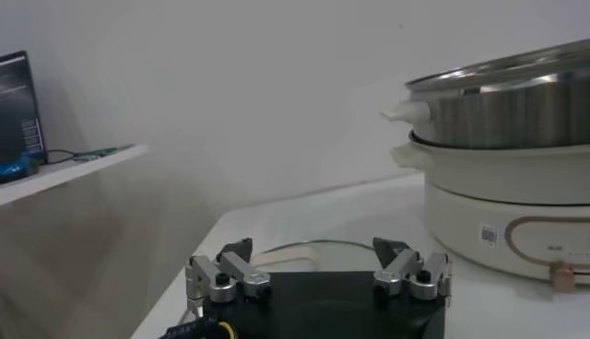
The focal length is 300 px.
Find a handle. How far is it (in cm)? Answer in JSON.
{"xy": [410, 112], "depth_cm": 35.5}
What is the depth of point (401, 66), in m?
0.65
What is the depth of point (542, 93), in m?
0.25
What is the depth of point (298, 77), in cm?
67.3
